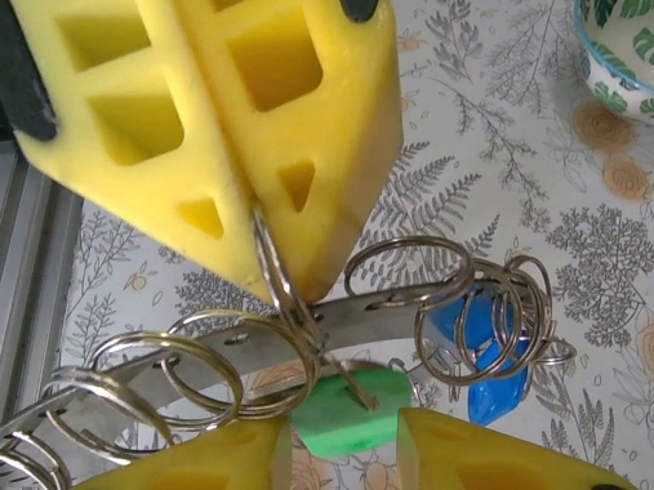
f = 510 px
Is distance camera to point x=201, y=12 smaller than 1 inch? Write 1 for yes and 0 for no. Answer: 0
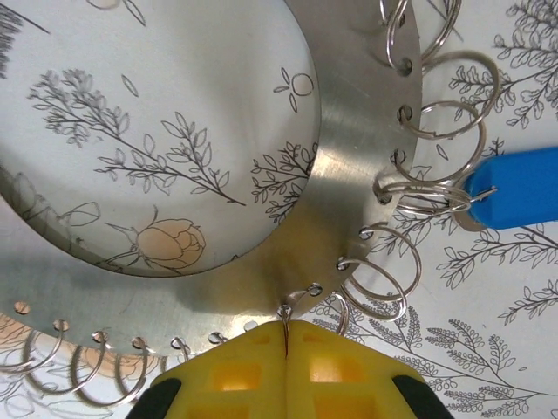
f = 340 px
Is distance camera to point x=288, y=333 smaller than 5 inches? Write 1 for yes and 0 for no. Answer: 1
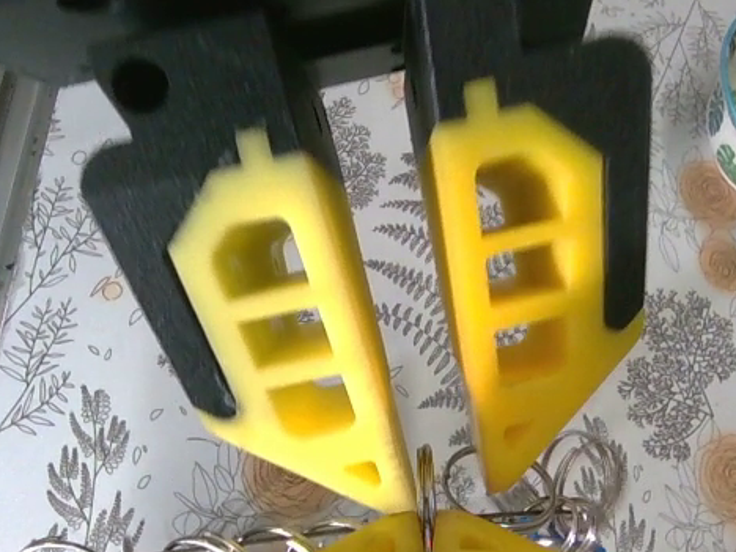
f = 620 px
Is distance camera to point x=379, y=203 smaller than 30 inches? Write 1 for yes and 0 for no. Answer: 1
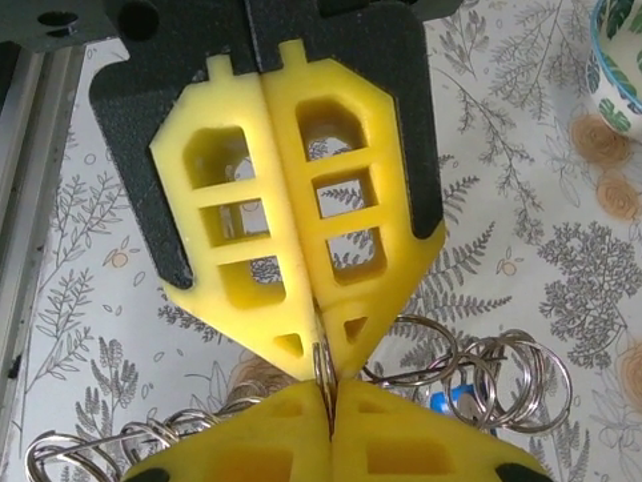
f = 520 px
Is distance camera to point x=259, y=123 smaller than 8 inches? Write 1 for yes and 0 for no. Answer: 1
